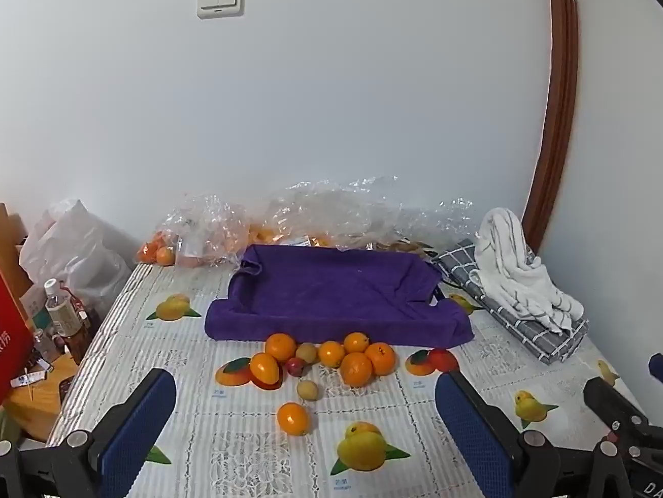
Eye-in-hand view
1. Give me the width of the small orange at 357,369, please.
A: 3.9 centimetres B: 2.1 centimetres
A
2. Measure the straight-line distance from the small orange at 357,369 to the purple cloth at 315,295.
A: 18.3 centimetres B: 31.4 centimetres
A
